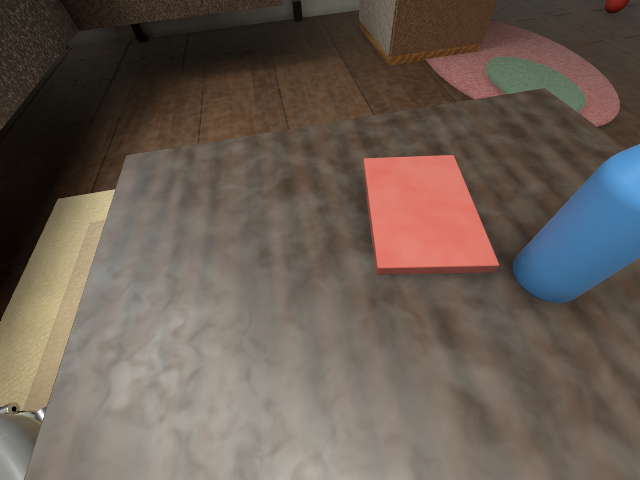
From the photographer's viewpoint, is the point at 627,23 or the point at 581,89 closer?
the point at 581,89

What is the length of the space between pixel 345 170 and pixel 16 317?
105.4 centimetres

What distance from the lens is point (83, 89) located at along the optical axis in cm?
170.4

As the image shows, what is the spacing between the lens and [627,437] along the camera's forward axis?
249 mm

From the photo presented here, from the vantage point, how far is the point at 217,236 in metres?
0.400

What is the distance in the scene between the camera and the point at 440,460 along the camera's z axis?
0.246m

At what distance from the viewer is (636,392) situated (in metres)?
0.268

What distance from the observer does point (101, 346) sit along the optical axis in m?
0.318

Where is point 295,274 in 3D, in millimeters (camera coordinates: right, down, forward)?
(-30, 43, 359)

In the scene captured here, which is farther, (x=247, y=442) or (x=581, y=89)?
(x=581, y=89)

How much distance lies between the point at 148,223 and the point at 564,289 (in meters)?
0.520

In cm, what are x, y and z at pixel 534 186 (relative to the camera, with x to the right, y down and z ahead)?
(31.6, -7.9, 42.5)

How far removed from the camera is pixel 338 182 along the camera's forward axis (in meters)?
0.451

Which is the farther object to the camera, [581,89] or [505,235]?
[581,89]

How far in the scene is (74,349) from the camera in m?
0.318

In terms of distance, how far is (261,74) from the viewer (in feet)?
5.585

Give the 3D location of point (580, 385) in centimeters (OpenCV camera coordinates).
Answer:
(24.6, 13.7, 27.3)

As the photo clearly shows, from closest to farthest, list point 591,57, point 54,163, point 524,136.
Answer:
point 524,136 < point 54,163 < point 591,57

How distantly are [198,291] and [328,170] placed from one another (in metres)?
0.266

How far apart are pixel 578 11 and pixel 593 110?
53.17 inches

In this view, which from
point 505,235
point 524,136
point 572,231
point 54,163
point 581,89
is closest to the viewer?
point 572,231

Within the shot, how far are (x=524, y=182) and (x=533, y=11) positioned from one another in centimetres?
255.1

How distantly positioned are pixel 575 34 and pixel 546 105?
2.004 meters
